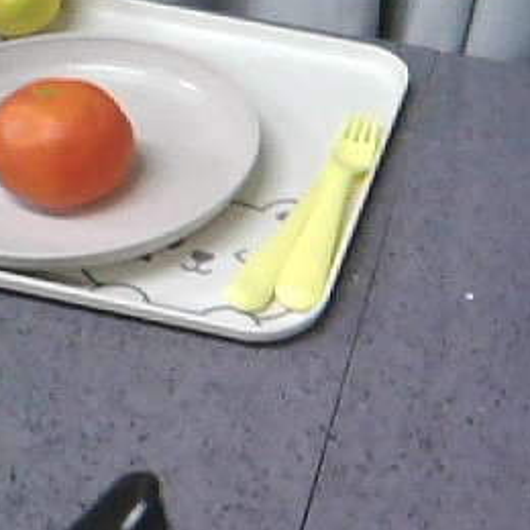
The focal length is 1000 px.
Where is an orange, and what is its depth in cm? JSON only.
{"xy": [60, 137], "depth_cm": 48.6}
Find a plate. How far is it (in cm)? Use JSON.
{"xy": [196, 123], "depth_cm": 59.0}
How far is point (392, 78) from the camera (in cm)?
63.0
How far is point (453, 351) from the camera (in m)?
0.48
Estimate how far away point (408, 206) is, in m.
0.56
